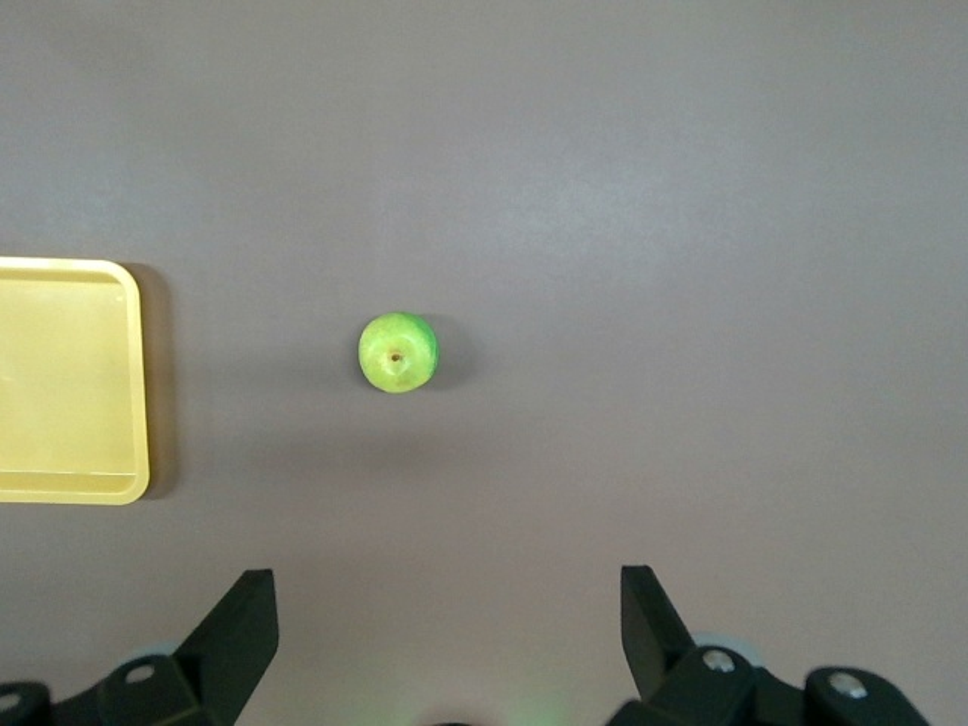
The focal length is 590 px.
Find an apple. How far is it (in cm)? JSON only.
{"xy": [398, 341], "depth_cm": 56.8}
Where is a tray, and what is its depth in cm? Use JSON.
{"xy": [71, 363], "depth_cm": 63.6}
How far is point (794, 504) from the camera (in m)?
0.658
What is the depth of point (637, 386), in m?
0.639
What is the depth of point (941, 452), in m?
0.649
